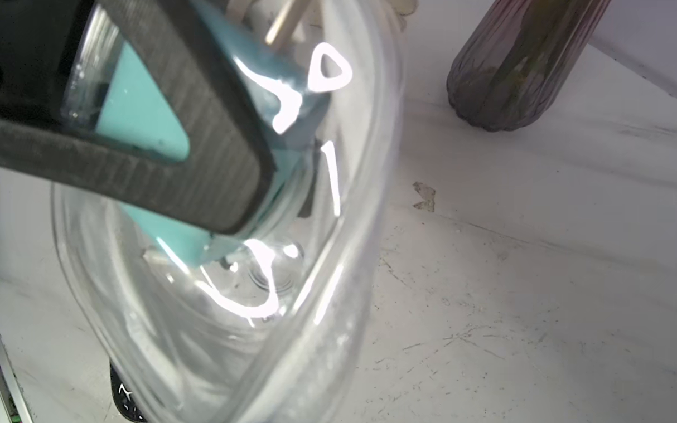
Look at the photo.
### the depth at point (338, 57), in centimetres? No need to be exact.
7 cm.

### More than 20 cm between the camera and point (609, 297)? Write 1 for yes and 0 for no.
1

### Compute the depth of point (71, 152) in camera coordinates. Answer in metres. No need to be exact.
0.06 m.

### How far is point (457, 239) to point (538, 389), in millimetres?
134 mm.

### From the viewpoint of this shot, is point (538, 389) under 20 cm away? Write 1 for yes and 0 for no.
0

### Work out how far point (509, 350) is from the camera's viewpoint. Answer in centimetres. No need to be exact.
37 cm.

